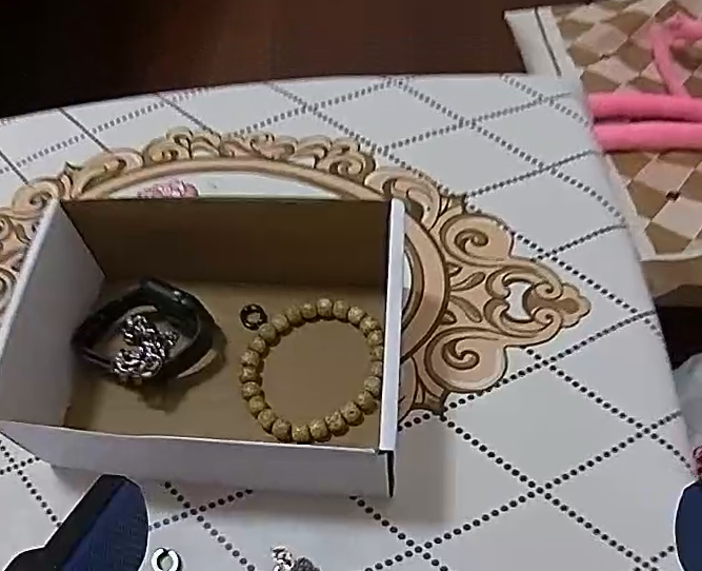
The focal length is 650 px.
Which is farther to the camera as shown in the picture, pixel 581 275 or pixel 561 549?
pixel 581 275

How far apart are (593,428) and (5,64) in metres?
1.432

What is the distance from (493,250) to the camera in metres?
0.364

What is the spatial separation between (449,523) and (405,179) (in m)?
0.209

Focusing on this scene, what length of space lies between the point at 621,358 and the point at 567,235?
8.4 cm

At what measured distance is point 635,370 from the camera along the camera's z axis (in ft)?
1.037

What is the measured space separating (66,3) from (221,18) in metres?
0.456

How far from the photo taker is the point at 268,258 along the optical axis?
340mm

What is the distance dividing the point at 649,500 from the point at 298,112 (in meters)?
0.328

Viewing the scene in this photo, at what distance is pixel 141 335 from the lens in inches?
12.99

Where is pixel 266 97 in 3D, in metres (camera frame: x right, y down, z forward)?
(-0.061, -0.133, 0.448)

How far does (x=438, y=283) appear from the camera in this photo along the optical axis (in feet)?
1.163

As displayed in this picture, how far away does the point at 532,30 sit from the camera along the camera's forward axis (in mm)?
835

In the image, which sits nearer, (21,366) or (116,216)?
(21,366)

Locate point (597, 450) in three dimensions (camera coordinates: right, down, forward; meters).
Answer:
(0.120, 0.081, 0.295)

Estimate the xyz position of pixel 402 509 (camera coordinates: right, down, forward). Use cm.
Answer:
(2.3, 10.4, 28.9)

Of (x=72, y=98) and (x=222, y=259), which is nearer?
(x=222, y=259)

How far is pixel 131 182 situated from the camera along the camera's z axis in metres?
0.413

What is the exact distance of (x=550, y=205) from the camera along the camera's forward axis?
1.243ft

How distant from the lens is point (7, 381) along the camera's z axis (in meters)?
0.270

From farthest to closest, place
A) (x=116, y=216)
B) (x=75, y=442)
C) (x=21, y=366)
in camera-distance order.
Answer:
(x=116, y=216), (x=21, y=366), (x=75, y=442)

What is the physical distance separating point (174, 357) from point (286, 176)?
0.146 meters

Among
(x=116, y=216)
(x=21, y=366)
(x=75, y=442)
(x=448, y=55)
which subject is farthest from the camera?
(x=448, y=55)
